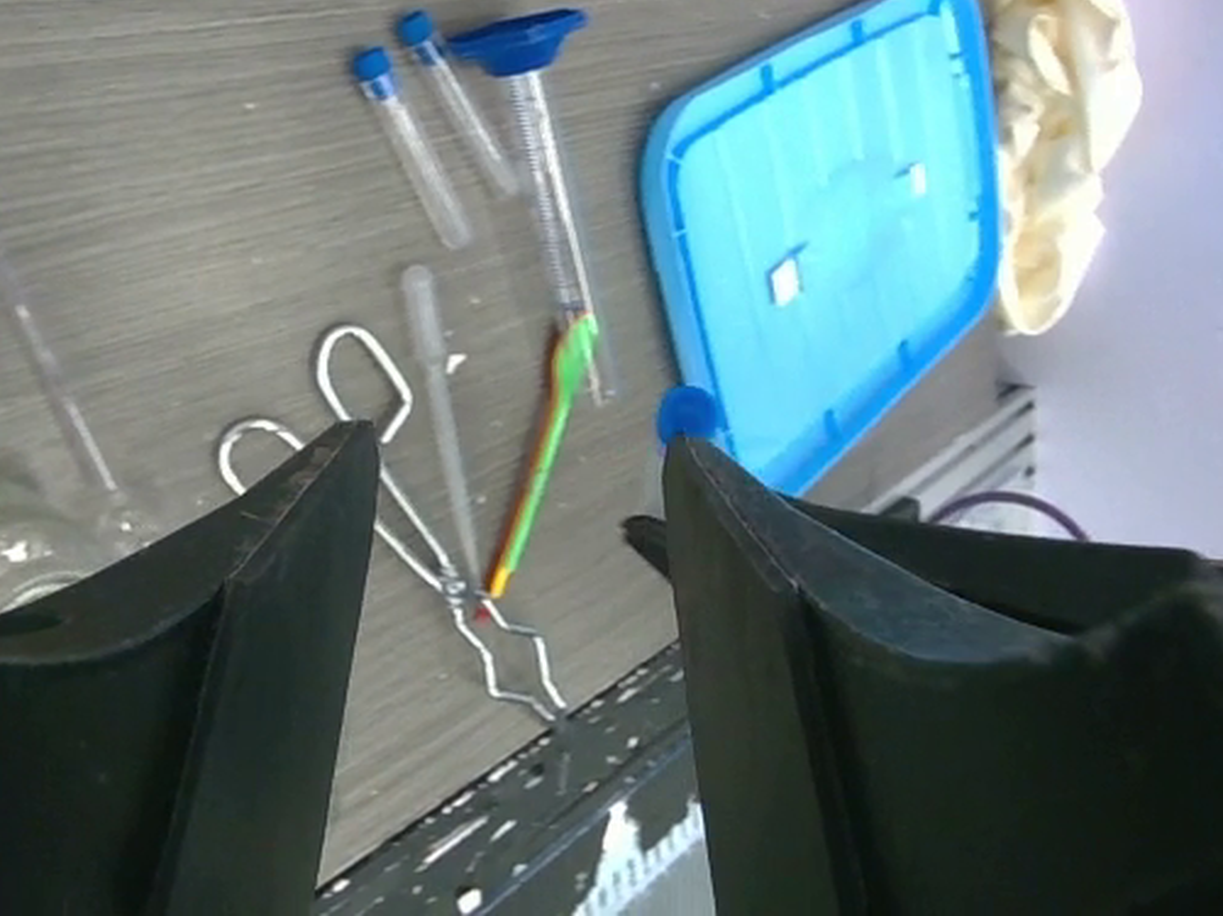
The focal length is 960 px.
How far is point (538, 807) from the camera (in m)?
0.46
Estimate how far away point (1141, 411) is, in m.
0.75
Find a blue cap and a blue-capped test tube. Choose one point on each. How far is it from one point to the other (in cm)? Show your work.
Blue cap: at (516, 47), depth ≈ 34.8 cm
Blue-capped test tube: at (374, 74), depth ≈ 34.9 cm
Gap across the image ≈ 5.2 cm
Depth gap = 34.9 - 34.8 = 0.1 cm
Straight-line distance = sqrt(gap across the image^2 + depth gap^2) = sqrt(5.2^2 + 0.1^2) = 5.2 cm
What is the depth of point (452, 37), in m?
0.37
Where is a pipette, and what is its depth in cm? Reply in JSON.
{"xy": [418, 282], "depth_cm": 37.4}
